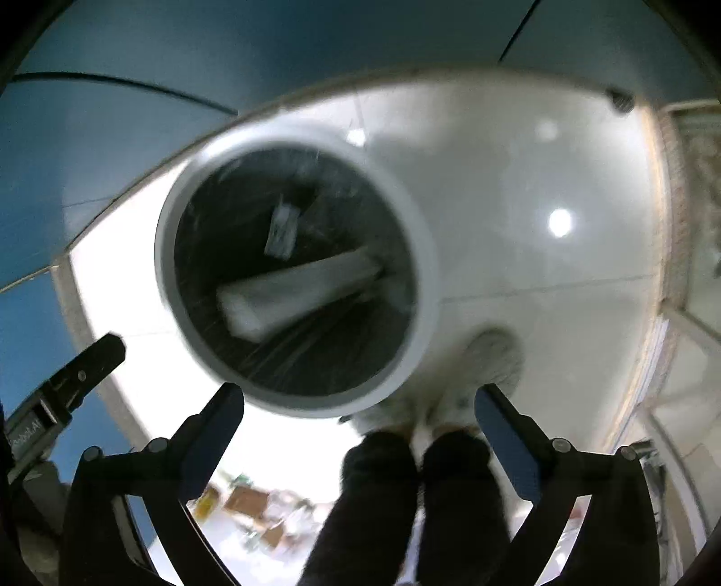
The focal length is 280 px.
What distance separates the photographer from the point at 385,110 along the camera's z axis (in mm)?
321

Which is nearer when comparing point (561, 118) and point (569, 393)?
point (561, 118)

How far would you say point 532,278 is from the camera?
0.347 meters

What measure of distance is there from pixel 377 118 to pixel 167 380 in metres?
0.720

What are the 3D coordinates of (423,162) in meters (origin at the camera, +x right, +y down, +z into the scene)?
(0.090, -0.196, 0.337)

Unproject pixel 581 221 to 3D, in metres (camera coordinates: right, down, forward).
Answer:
(0.339, -0.131, 0.308)

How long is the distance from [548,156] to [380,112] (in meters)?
0.252

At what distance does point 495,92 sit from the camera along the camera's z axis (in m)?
0.279

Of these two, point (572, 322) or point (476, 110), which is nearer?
point (476, 110)

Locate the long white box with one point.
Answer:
[298, 289]

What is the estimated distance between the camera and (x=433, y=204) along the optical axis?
351 millimetres

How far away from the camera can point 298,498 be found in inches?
24.24

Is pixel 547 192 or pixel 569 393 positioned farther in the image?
pixel 569 393

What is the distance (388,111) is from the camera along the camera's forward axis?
0.321 m

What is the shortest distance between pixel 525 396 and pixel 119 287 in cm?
90.9

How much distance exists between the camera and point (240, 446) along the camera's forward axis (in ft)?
1.906

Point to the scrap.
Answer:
(282, 230)

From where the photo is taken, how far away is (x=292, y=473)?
57.7cm

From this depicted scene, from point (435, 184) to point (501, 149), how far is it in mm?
115
